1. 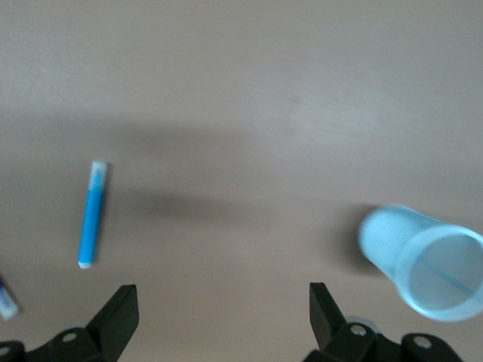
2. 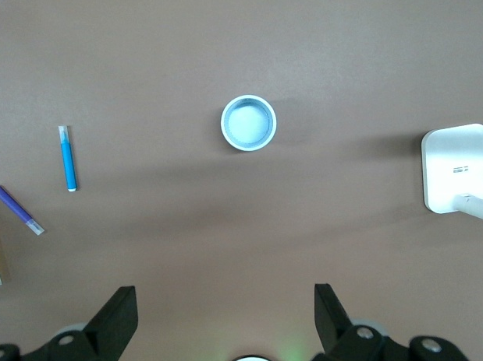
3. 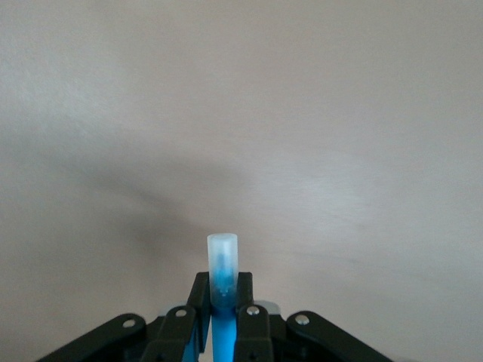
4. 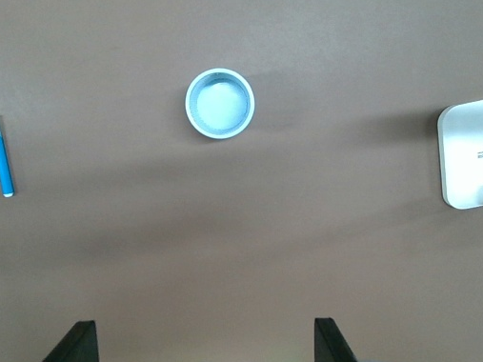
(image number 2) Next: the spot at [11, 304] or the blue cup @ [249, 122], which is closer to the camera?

The blue cup @ [249, 122].

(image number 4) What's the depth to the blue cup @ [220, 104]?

0.555 m.

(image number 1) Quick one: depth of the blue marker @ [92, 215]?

0.340 m.

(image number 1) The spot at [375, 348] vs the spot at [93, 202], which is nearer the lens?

The spot at [375, 348].

